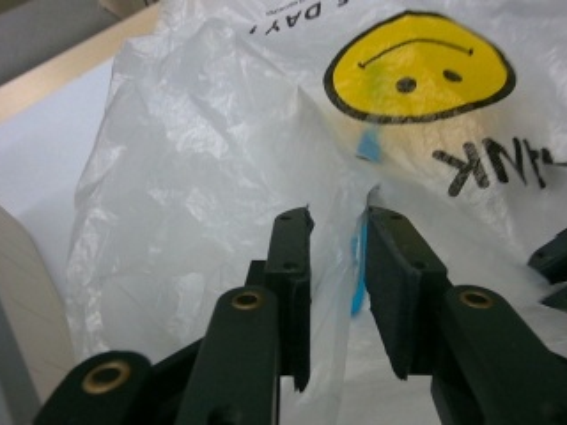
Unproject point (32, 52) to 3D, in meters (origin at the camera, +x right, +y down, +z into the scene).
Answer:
(-1.134, -0.728, 1.804)

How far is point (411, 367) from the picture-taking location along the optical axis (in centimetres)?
7.9

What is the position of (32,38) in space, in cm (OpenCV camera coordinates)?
(-118.3, -82.7, 188.1)

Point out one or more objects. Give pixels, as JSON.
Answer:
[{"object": "bag", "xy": [197, 177]}]

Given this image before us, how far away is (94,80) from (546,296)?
35.7 cm

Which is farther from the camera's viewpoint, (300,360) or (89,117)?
(89,117)

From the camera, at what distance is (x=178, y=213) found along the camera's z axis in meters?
0.223

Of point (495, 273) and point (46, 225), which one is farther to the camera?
point (46, 225)

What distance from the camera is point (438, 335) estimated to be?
7.5cm

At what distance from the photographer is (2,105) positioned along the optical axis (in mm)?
373

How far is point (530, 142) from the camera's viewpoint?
0.215 metres

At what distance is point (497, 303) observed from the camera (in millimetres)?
67

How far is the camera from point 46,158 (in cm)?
28.6

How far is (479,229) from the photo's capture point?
0.193 metres

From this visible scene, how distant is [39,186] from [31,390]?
197 mm

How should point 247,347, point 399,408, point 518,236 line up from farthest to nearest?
point 518,236 → point 399,408 → point 247,347

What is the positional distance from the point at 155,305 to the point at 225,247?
46mm

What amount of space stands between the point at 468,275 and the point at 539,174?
0.257ft
